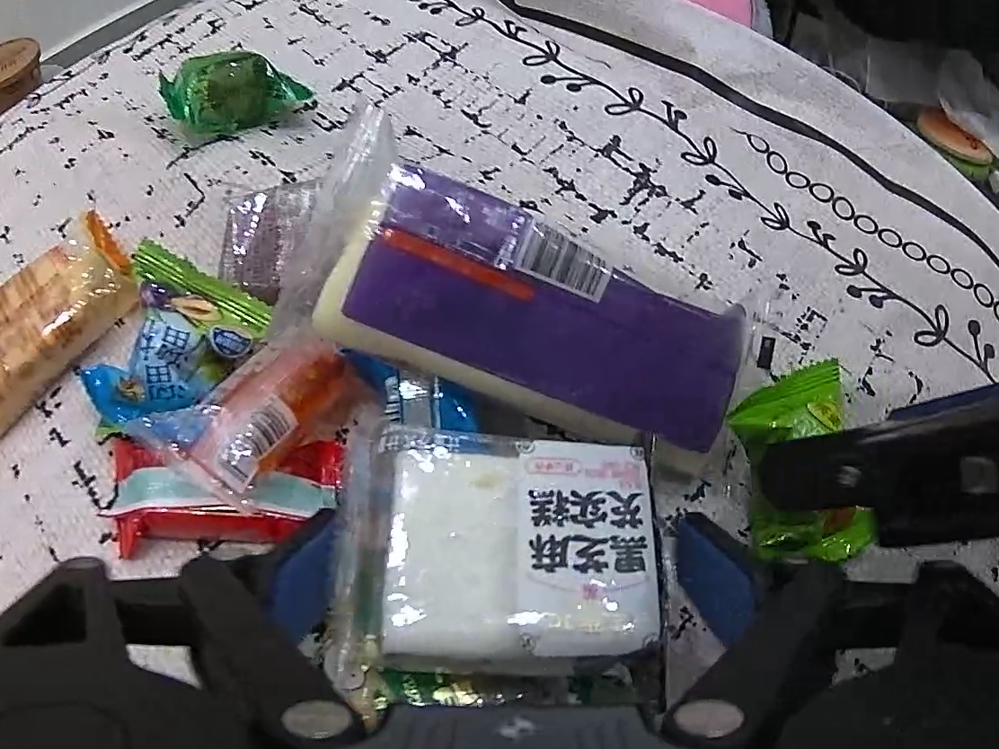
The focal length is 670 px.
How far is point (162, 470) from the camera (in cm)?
16.1
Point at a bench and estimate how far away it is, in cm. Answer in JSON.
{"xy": [698, 141], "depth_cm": 24.9}
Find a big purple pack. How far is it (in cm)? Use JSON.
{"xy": [546, 338], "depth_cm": 15.9}
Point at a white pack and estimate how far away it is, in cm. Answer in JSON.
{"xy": [522, 556], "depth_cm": 13.4}
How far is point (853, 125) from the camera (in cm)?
25.9
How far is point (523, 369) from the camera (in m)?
0.160
